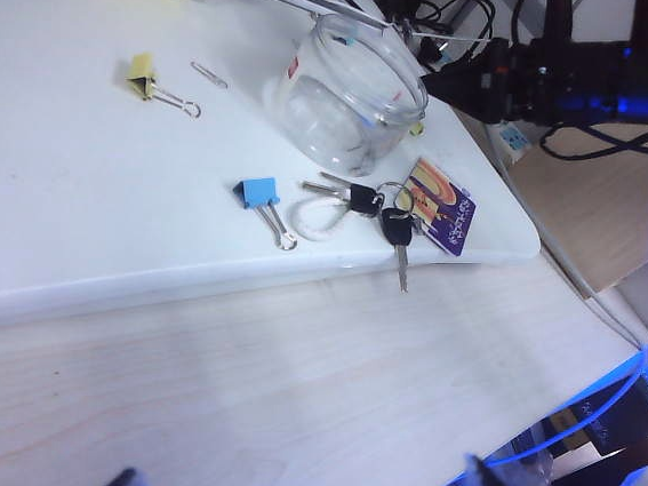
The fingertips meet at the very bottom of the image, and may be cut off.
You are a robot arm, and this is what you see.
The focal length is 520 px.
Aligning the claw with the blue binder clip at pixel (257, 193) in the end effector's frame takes 5.0 centimetres to the left and 3.2 centimetres down.
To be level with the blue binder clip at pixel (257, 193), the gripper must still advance 22.8 centimetres.
